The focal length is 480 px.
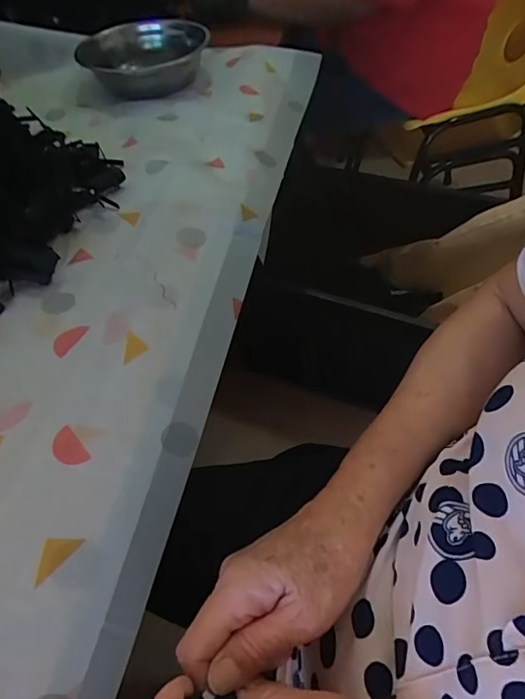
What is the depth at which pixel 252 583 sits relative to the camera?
0.820 ft

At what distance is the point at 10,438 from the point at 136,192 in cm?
32.5

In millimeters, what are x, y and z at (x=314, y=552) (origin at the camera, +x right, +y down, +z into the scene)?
(28, 109, 255)

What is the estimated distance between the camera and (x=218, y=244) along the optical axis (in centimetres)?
49.6

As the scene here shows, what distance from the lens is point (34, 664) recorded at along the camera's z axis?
27.2 centimetres

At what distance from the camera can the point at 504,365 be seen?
1.054 ft

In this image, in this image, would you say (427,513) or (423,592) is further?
(427,513)

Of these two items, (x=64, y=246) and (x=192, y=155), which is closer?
(x=64, y=246)

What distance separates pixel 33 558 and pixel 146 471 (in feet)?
0.292

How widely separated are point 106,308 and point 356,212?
0.822 meters

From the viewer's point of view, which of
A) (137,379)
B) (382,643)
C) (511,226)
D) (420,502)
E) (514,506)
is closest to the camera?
(514,506)

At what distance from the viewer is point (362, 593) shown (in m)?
0.266

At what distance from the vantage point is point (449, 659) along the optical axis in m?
0.211

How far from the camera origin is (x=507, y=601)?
0.206m

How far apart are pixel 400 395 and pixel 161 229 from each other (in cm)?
32.2

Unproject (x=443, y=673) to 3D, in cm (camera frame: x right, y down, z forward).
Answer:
(8.1, 14.5, 21.2)

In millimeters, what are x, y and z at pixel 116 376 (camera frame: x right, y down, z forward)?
(-123, 23, 400)

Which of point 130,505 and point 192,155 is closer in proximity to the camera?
point 130,505

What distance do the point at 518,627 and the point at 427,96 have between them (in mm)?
994

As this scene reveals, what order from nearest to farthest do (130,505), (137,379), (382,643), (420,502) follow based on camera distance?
(382,643)
(420,502)
(130,505)
(137,379)

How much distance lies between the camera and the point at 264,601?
0.248m

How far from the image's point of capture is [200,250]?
498 millimetres

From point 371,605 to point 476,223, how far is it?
2.884ft
